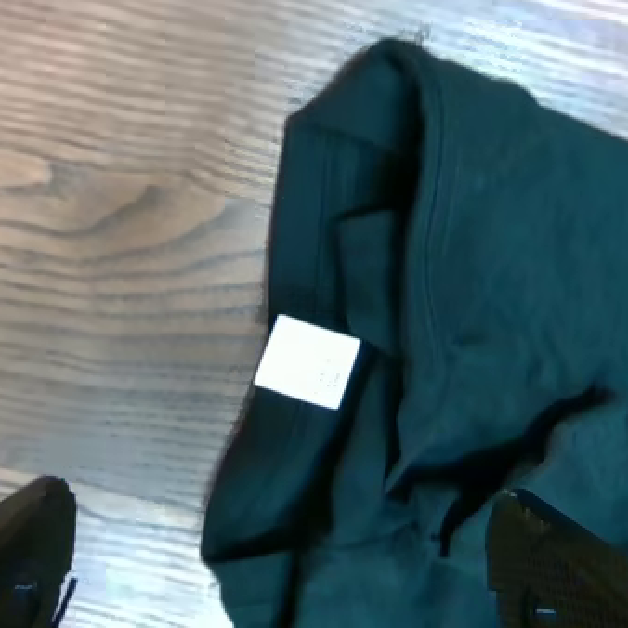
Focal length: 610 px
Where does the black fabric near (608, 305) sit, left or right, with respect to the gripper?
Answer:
Right
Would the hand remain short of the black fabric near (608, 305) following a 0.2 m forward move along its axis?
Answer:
Nope
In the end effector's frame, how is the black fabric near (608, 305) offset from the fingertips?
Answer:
Right by 0.114 m, down by 0.023 m, forward by 0.118 m
